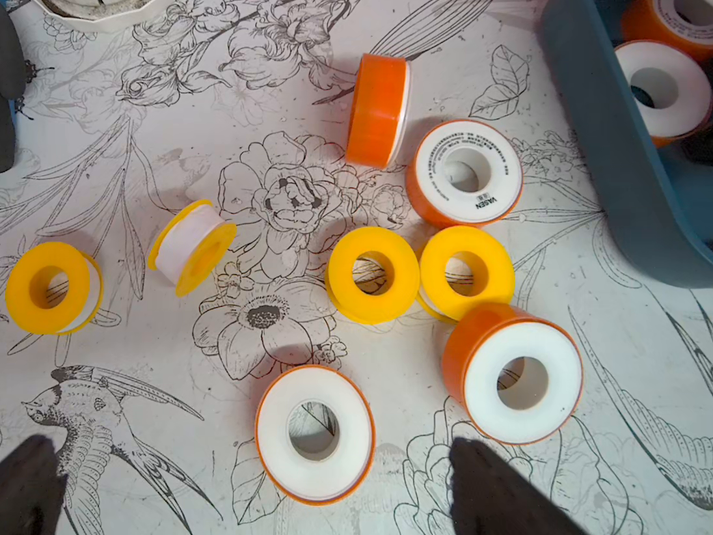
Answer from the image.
How far does the orange roll at 314,435 lie from the point of view of this shot (centimeters)? 30.0 cm
What's the camera's distance to the blue box at 665,211 (centimeters)? 29.7 cm
What distance is point 532,51 from the camera at (centimeters)? 36.7 cm
Is it point 54,304 or point 639,302 that's closer to the camera? point 54,304
Estimate depth: point 360,262. I need it in centimeters. 32.0 cm
